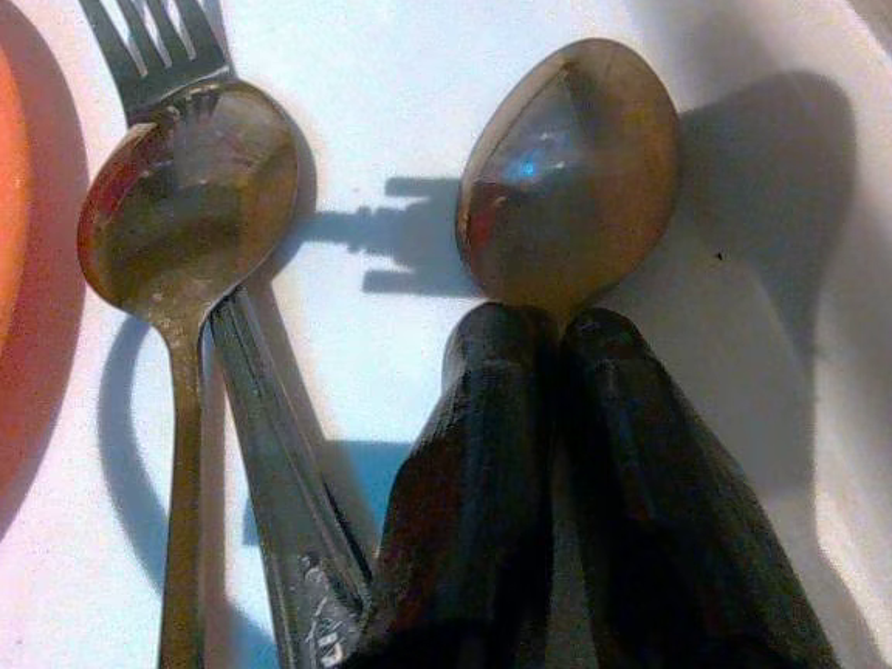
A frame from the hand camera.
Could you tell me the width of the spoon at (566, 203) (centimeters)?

About 4.6 centimeters.

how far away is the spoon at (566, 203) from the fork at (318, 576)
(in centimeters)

About 6.6 centimeters.

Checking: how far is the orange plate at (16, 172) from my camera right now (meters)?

About 0.118 meters.

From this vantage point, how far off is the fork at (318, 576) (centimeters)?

About 8.3 centimeters.

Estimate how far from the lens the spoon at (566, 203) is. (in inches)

About 4.1 inches.

